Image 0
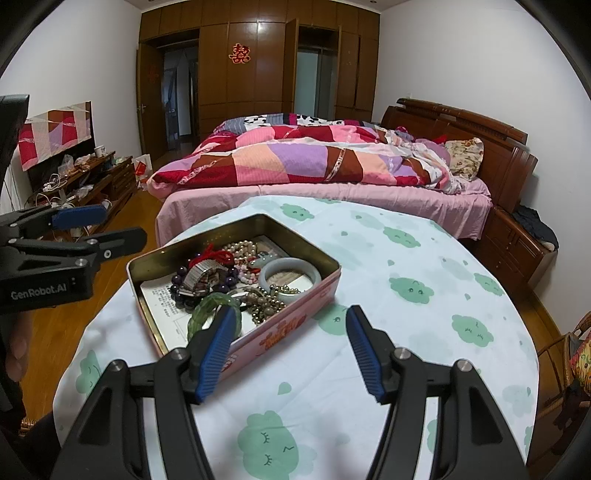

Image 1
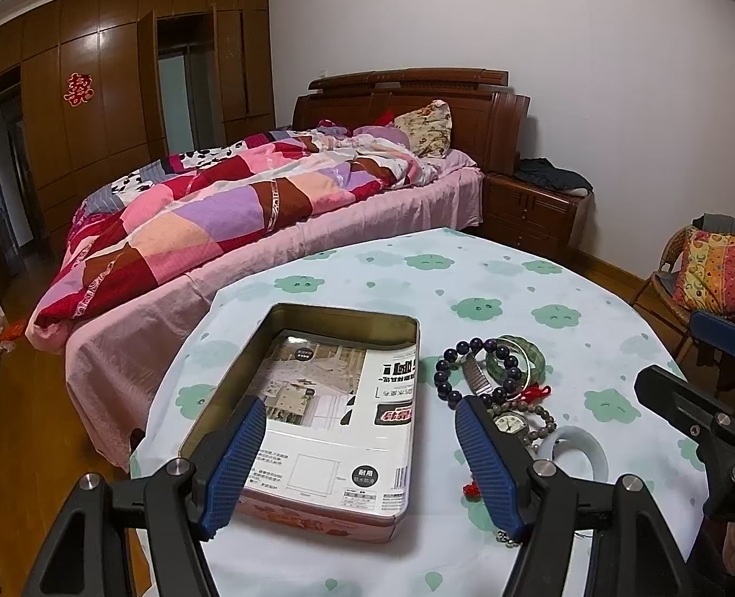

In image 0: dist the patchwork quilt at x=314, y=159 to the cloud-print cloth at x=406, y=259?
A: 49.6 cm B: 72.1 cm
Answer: B
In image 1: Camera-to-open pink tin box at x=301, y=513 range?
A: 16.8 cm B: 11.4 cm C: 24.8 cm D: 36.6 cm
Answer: A
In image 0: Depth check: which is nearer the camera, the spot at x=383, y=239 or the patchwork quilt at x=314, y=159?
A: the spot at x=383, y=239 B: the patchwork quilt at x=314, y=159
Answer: A
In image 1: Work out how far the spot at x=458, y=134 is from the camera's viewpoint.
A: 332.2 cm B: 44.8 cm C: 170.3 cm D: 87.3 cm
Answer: C
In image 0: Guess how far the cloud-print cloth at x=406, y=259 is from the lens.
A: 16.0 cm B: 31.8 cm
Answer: B
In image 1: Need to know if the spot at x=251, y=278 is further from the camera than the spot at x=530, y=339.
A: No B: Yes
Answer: B
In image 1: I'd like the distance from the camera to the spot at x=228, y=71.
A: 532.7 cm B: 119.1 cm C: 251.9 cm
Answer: C
